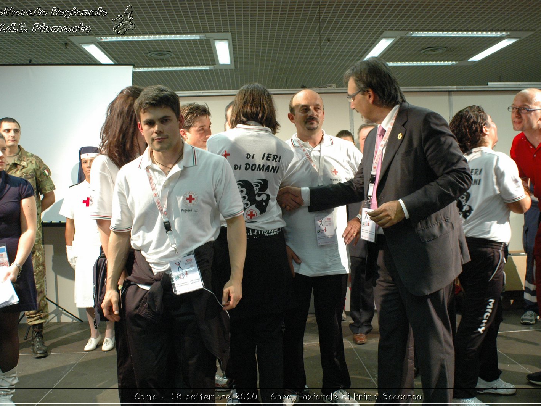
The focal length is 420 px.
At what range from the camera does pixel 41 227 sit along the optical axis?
3.87 meters

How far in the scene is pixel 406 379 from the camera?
184 centimetres

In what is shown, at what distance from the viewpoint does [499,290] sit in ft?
7.69

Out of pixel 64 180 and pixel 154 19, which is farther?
pixel 154 19

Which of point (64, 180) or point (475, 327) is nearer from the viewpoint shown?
point (475, 327)

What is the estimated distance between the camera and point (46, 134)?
160 inches

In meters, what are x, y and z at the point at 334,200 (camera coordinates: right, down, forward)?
(0.34, -0.02, 2.22)

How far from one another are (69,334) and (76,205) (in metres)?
1.27

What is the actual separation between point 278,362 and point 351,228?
76 cm

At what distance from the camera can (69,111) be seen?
4086mm

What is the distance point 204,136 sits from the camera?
9.66ft

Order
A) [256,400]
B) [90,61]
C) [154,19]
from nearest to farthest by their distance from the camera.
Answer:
1. [256,400]
2. [154,19]
3. [90,61]

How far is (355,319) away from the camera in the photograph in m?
3.58

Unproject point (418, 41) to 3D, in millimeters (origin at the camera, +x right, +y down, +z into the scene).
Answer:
(2609, -2852, 7376)

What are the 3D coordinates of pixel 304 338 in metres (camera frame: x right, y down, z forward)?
(0.29, 1.17, 3.63)

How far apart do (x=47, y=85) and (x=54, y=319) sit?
2.34 meters

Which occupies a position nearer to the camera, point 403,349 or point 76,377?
point 403,349

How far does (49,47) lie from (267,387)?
730 centimetres

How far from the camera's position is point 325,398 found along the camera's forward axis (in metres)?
2.40

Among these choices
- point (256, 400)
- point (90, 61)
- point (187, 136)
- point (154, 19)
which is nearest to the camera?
point (256, 400)

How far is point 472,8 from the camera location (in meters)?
6.04

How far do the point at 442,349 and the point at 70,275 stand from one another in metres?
3.72

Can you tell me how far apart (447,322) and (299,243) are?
33.0 inches
